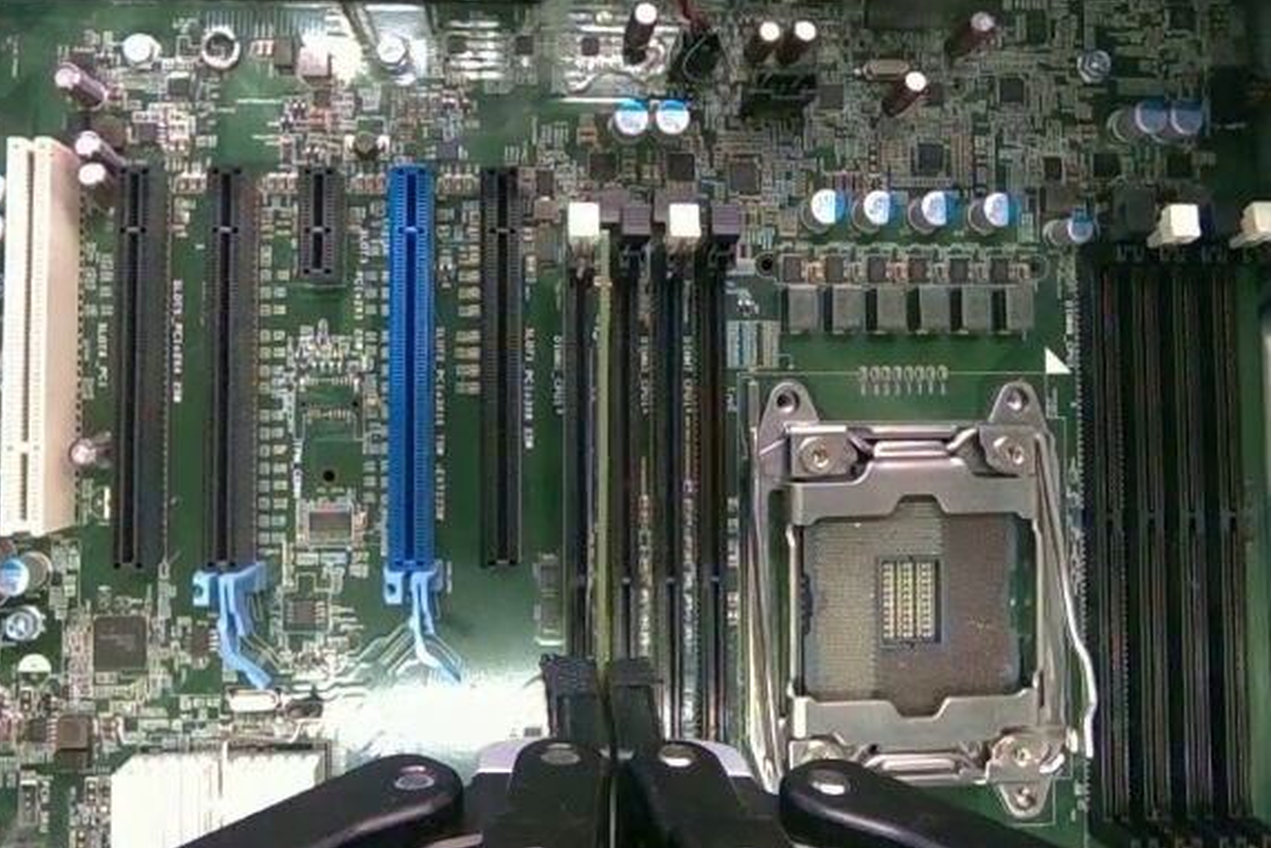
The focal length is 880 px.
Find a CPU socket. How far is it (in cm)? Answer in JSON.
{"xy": [911, 628], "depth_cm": 20.4}
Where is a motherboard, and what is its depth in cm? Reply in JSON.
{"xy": [466, 343], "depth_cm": 20.4}
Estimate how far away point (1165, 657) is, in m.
0.207
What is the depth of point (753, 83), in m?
0.204
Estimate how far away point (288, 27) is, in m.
0.206
